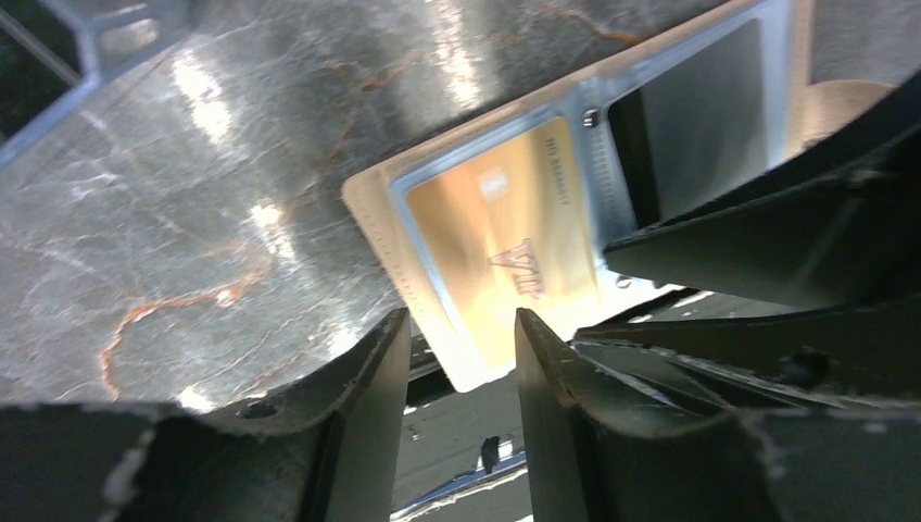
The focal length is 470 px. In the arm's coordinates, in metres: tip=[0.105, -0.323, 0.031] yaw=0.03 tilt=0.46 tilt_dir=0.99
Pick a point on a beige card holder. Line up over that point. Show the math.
Beige card holder: at (478, 211)
Spot straight below the gripper: (444, 283)
Error right in the image ≈ 0.013 m
Error up in the image ≈ 0.027 m
Image right, in the arm's axes = (cos(yaw), sin(yaw)) = (cos(0.03), sin(0.03)) = (1.000, 0.030)
Image up, in the arm's axes = (-sin(yaw), cos(yaw)) = (-0.030, 1.000)
Move = error right × image right + error up × image up = 0.013 × (1.000, 0.030) + 0.027 × (-0.030, 1.000) = (0.012, 0.027) m
Target = tip + move = (0.105, -0.323) + (0.012, 0.027) = (0.117, -0.296) m
Distance to move = √(0.012² + 0.027²) = 0.030 m
Lined up to begin with (within 0.02 m)? 0.030 ≥ 0.02, so no
